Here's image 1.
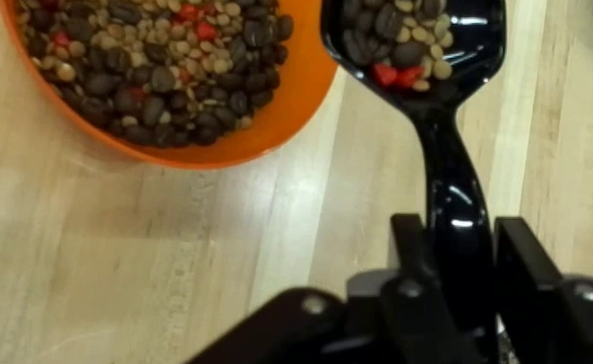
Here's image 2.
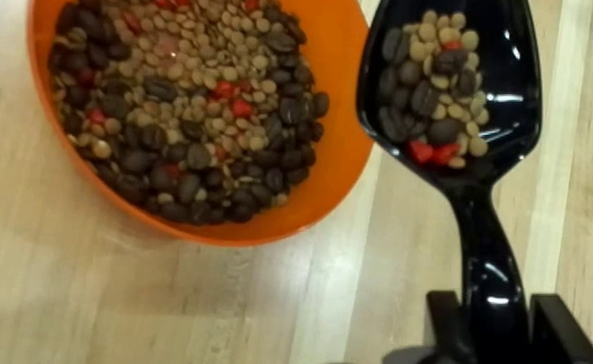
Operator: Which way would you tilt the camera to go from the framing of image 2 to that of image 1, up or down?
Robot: Down.
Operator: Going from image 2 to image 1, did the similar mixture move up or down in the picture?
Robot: Up.
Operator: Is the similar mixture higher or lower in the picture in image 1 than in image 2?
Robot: Higher.
